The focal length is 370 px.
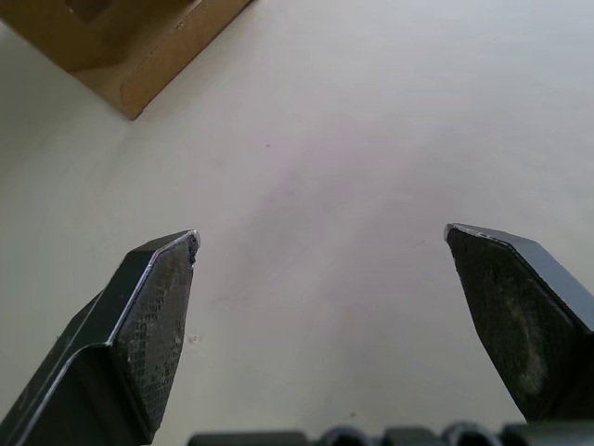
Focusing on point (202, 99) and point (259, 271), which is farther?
point (202, 99)

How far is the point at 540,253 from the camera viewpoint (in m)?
0.071

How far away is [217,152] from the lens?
16.4 centimetres

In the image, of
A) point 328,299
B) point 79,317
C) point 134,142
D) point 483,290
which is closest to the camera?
point 79,317

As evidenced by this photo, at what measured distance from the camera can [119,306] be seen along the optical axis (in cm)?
6.3

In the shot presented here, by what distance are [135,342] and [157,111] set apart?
0.495ft

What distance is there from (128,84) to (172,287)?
13.9cm

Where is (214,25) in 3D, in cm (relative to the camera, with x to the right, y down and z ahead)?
(-4.3, -10.6, 19.4)

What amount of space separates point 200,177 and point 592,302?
0.139 metres

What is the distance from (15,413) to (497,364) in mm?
88

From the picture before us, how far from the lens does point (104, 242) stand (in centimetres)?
15.2

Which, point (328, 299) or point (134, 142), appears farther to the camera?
point (134, 142)

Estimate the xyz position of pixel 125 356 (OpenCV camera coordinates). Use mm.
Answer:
(-28, 22, 60)

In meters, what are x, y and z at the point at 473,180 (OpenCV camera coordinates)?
(0.063, -0.015, 0.128)

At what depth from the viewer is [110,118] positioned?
18.4 cm

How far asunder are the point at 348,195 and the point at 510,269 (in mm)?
73

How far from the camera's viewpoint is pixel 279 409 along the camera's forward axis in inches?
4.28

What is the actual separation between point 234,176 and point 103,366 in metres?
0.107

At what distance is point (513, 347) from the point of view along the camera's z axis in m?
0.072

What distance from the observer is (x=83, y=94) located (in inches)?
7.70

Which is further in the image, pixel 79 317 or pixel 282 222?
pixel 282 222

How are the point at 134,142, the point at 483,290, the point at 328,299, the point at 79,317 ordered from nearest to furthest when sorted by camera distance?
1. the point at 79,317
2. the point at 483,290
3. the point at 328,299
4. the point at 134,142

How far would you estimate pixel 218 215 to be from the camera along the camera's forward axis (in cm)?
14.9
